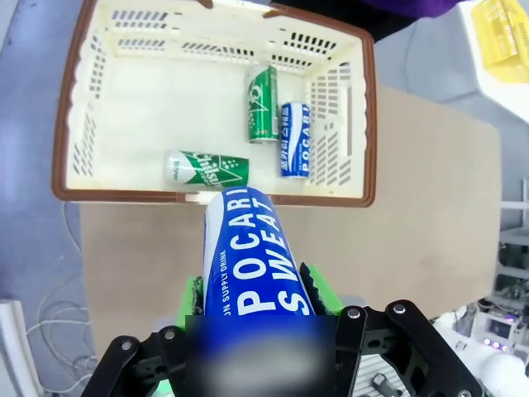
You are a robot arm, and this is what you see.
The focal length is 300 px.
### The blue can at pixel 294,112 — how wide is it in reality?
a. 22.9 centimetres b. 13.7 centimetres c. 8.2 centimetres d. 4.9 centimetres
d

